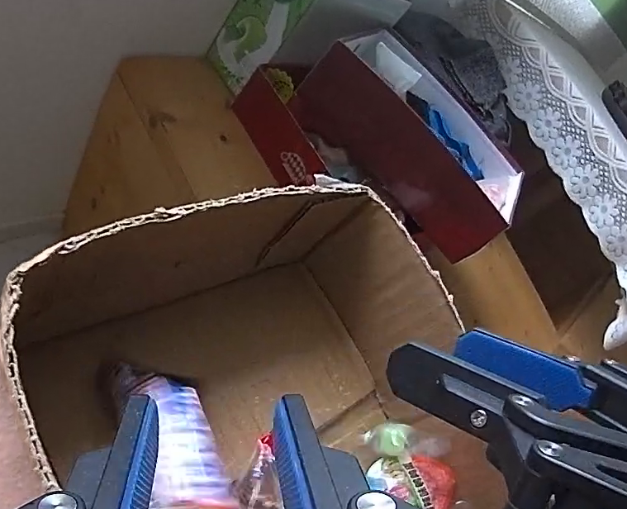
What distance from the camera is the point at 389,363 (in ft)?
0.53

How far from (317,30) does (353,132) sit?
0.15 meters

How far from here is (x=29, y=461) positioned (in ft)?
0.48

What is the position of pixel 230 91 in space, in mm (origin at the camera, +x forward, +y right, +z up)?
(731, -119, 246)

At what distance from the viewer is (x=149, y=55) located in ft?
2.21

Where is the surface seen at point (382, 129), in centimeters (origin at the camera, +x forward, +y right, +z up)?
(62.0, 9.0, 15.5)

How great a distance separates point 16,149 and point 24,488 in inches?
26.71

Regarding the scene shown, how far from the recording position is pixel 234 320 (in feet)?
0.72

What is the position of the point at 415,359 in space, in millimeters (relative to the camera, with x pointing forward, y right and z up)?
(156, 33, -32)

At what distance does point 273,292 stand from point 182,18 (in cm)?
55.8

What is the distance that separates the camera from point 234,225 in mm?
188

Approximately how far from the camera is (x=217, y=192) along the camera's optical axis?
0.61 metres

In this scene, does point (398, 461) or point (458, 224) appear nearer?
point (398, 461)

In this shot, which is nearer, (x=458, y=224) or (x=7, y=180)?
(x=458, y=224)

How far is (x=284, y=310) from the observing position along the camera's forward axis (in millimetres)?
239

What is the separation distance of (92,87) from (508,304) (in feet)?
2.60

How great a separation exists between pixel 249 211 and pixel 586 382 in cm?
14.5

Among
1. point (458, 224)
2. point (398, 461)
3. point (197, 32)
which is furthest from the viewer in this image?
point (197, 32)

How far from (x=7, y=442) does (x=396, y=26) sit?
785 mm

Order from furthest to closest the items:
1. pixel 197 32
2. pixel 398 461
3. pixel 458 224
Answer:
pixel 197 32 → pixel 458 224 → pixel 398 461

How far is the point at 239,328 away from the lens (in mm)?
221

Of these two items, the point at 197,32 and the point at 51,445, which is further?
the point at 197,32

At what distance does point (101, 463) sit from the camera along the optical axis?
3.30 inches
